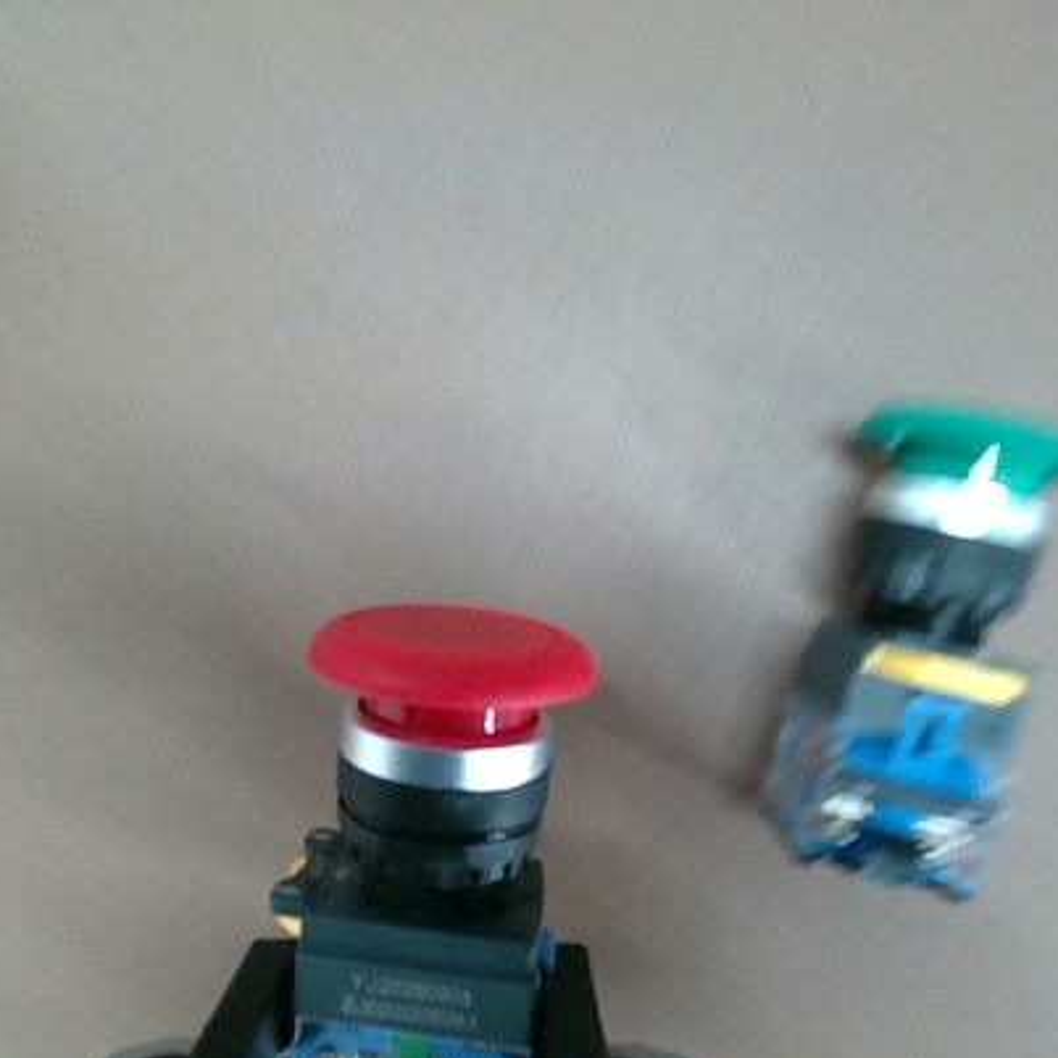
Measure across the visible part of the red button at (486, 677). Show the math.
Real span ≈ 3.8 cm
Edge pixels: (313, 666), (594, 685)
Apparent span = √((594 - 313)² + (685 - 666)²) = 282 px
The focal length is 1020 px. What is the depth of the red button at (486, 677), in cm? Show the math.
Depth = focal length · real span / apparent span = 1020 · 3.8 / 282 = 13.7 cm
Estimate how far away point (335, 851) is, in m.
0.149
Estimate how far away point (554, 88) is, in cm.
19.1
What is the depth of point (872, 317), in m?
0.190
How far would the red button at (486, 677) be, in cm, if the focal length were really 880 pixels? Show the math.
Depth = focal length · real span / apparent span = 880 · 3.8 / 282 = 11.9 cm
